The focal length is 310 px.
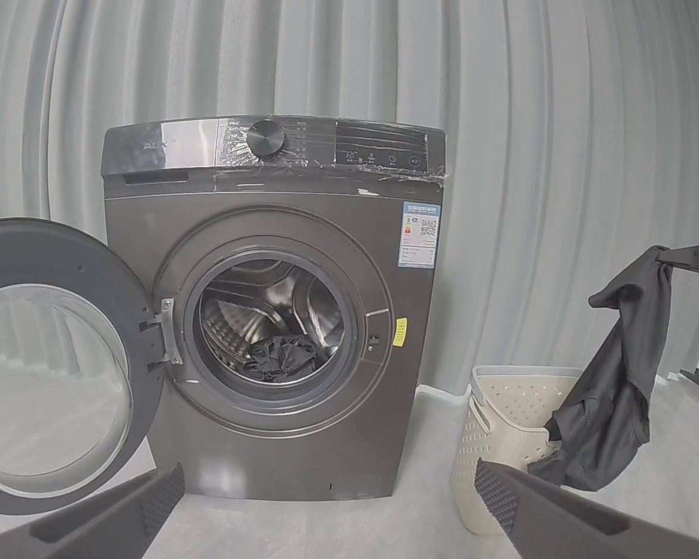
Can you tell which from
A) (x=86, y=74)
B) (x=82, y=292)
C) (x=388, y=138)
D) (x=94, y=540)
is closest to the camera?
(x=94, y=540)

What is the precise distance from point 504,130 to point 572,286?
2.288 ft

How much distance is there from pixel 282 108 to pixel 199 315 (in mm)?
763

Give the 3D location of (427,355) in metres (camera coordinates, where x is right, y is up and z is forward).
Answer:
(0.322, -0.306, 1.214)

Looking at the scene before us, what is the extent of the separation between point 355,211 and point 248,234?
183 millimetres

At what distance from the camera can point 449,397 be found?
3.910 ft

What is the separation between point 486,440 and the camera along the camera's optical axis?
1.882 feet

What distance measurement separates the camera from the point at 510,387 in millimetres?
739

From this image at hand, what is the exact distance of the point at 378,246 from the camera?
0.526 m

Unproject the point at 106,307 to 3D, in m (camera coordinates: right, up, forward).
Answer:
(-0.371, -0.036, 0.386)

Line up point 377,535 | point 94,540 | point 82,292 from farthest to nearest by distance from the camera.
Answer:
point 377,535
point 82,292
point 94,540

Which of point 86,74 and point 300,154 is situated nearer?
point 300,154

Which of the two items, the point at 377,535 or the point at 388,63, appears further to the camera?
the point at 388,63

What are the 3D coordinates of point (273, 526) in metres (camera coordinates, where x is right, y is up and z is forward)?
(-0.171, -0.584, 0.574)

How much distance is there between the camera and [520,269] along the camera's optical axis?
1092 millimetres

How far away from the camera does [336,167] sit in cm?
47.7

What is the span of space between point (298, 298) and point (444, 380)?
2.442 ft

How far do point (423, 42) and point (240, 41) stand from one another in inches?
23.61

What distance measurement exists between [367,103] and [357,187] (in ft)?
1.908

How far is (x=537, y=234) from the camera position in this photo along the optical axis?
104.9 cm

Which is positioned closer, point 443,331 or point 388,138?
point 388,138

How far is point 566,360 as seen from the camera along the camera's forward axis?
1.207 m

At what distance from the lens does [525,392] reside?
74.1cm
